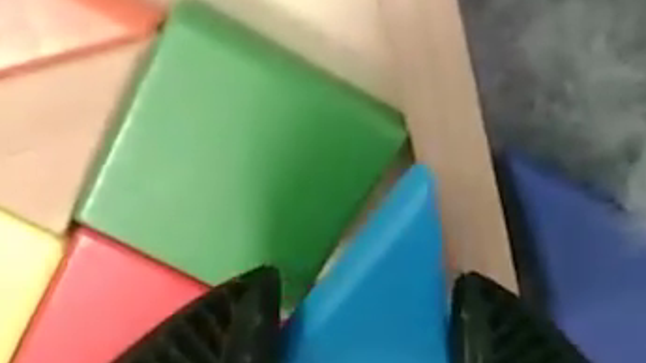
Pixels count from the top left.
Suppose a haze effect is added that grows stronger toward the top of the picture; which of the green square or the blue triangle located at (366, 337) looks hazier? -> the green square
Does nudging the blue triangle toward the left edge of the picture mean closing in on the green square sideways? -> yes
